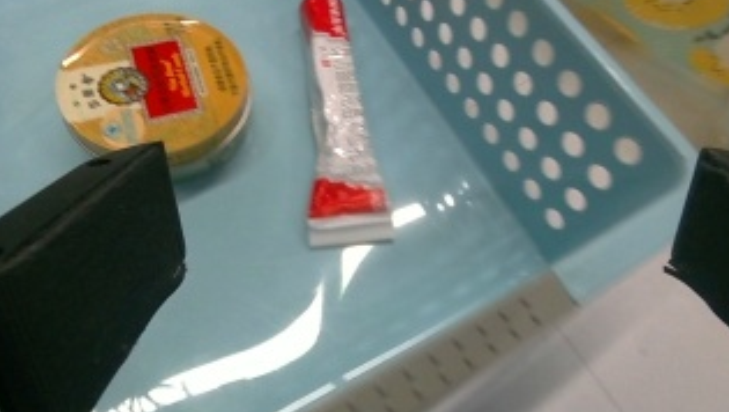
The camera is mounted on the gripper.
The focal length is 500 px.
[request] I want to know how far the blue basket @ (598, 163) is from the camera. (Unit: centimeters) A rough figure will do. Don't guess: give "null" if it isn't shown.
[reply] ~17 cm
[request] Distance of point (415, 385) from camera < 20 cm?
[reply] yes
